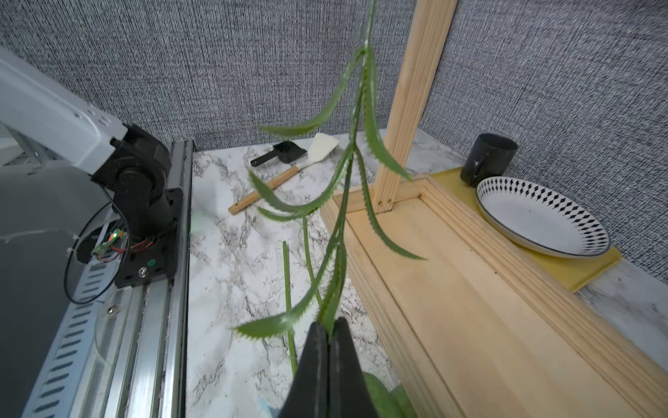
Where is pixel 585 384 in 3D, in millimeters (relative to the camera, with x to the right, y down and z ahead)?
(294, 191, 264)

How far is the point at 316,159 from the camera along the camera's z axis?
1.946 feet

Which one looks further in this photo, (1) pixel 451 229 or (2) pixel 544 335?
(1) pixel 451 229

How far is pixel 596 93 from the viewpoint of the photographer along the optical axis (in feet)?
1.48

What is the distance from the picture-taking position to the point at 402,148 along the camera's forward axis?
384mm

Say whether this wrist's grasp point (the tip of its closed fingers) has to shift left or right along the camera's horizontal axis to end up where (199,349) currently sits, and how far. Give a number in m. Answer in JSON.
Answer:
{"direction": "left", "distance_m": 0.147}

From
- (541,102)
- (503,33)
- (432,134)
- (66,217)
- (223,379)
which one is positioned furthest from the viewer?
(432,134)

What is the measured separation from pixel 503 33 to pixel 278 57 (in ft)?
1.87

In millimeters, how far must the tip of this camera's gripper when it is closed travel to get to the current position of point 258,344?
226

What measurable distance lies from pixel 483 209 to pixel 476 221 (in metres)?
0.06

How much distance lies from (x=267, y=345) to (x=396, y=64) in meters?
0.79

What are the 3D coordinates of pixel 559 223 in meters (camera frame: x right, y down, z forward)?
(0.454, 0.036, 0.453)

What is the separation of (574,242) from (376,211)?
0.35m

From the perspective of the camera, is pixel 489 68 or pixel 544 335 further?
pixel 489 68

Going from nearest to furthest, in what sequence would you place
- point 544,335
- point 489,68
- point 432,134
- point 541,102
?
point 544,335, point 541,102, point 489,68, point 432,134

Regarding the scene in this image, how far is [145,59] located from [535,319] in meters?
0.84

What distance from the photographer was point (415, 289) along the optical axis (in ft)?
1.12

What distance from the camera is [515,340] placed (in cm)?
29.6

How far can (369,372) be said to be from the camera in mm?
265

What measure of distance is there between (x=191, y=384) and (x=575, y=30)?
83.9 centimetres

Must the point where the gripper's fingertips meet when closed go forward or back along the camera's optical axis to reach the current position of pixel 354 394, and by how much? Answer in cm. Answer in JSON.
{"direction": "back", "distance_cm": 3.3}

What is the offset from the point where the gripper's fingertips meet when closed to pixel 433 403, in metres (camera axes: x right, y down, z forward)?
(0.097, 0.119, 0.116)

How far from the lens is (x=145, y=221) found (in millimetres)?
353

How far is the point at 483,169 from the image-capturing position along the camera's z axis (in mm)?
512

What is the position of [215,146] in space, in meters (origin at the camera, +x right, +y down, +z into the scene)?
(-0.323, -0.156, 0.682)

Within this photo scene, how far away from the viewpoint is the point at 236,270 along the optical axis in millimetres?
352

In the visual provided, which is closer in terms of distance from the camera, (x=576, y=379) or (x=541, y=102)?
(x=576, y=379)
